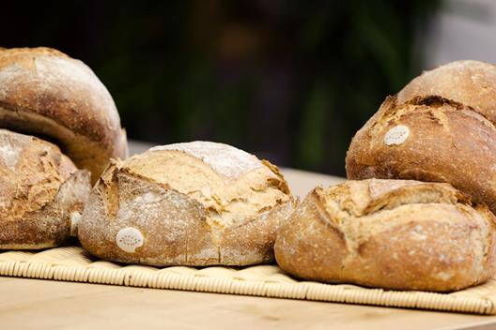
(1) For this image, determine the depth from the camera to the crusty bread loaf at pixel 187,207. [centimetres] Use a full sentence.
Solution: From where the picture was taken, the crusty bread loaf at pixel 187,207 is about 152.9 cm away.
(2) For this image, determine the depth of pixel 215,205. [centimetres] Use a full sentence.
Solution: From where the picture was taken, pixel 215,205 is about 153.3 cm away.
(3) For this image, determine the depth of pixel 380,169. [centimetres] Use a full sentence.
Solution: From where the picture was taken, pixel 380,169 is about 155.4 cm away.
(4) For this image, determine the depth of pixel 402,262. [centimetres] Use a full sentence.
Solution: From where the picture was taken, pixel 402,262 is about 142.6 cm away.
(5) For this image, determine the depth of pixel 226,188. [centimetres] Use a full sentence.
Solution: From where the picture was taken, pixel 226,188 is about 155.6 cm away.
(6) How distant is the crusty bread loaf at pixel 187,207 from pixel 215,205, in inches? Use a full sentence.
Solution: The actual distance between pixel 215,205 and the crusty bread loaf at pixel 187,207 is close to 1.2 in.
